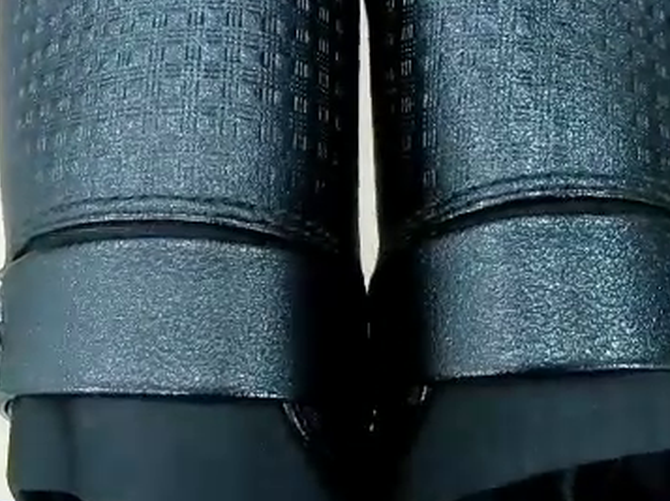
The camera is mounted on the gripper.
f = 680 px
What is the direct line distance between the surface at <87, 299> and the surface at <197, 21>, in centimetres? Approximately 5 centimetres.
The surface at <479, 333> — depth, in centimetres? The camera is 10 centimetres from the surface at <479, 333>.
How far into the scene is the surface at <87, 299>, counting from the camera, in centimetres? That's 10 centimetres.
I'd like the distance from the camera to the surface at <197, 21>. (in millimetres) 100 millimetres, roughly.
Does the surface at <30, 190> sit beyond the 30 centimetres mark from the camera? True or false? false
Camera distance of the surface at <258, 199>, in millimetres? It's 102 millimetres away.
